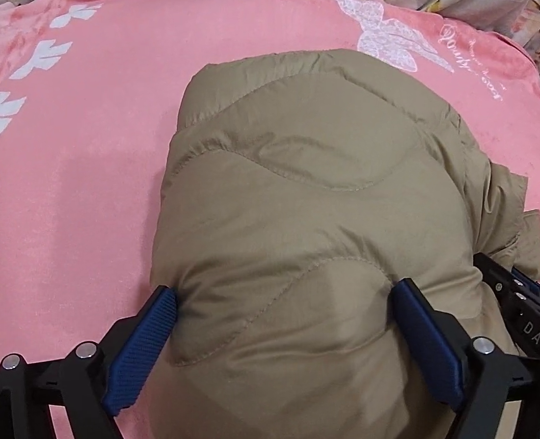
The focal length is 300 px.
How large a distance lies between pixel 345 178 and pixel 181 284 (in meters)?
0.082

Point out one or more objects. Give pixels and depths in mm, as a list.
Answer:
- pink blanket (61, 157): 248 mm
- jacket (307, 227): 110 mm

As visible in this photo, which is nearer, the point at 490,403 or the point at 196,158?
the point at 490,403

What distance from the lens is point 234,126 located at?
0.476ft

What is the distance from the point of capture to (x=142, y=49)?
1.168ft

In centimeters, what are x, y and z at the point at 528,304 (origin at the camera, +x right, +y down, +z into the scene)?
(12.6, 4.5, 10.3)

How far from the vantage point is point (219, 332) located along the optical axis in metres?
0.103

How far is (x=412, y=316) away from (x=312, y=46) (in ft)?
1.374

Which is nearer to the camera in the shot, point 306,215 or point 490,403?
point 490,403

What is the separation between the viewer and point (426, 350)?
0.263 feet

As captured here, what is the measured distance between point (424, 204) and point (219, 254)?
95mm

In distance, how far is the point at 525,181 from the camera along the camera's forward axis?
6.44 inches

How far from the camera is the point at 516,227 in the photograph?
163mm

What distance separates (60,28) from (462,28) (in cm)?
89.1

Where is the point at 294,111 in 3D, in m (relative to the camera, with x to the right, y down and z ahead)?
(0.012, -0.053, 0.142)

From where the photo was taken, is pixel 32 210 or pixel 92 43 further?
pixel 92 43

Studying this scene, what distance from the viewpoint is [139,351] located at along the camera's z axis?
0.082m

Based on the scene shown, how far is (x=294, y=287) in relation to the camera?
10.3cm
